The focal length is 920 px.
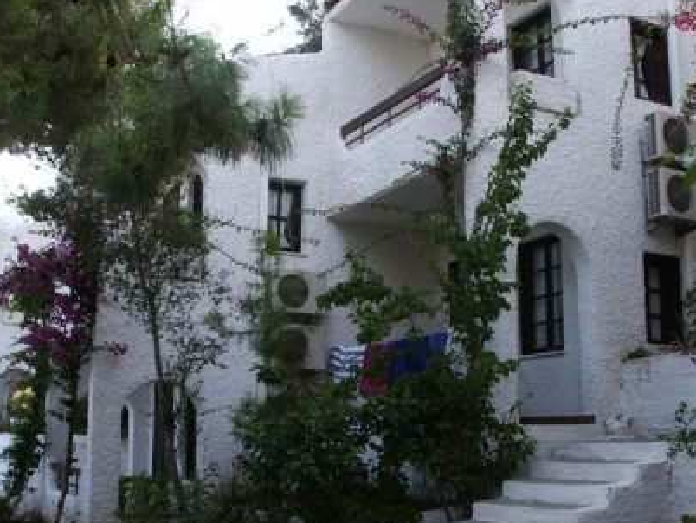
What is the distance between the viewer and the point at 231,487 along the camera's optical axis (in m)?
10.4

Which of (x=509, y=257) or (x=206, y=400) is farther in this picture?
(x=206, y=400)

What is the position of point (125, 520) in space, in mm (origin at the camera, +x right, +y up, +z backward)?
(-2134, -2483, -8857)

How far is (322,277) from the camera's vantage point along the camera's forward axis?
40.8 ft

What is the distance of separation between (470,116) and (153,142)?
11.4ft

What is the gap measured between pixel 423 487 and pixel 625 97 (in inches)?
200

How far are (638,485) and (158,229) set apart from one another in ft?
17.2

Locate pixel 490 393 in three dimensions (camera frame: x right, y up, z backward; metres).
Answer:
(1.36, -1.26, -8.79)

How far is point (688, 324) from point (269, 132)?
5.25m

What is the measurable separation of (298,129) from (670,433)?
6.84m

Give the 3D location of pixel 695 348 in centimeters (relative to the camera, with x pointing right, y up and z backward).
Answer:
(288, -73, -769)

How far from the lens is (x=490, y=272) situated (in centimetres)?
859

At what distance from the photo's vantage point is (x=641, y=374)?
9.04 metres

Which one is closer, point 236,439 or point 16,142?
point 16,142

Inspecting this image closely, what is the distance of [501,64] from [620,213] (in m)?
2.16

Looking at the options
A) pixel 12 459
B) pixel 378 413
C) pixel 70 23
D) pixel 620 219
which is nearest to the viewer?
pixel 70 23

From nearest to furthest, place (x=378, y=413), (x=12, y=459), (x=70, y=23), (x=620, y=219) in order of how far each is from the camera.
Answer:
(x=70, y=23) → (x=378, y=413) → (x=620, y=219) → (x=12, y=459)

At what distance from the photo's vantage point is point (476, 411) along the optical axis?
854 cm

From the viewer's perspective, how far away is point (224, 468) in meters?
11.7

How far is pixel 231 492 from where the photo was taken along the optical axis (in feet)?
33.3

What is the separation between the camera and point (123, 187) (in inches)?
356

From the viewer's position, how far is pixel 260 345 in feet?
35.6
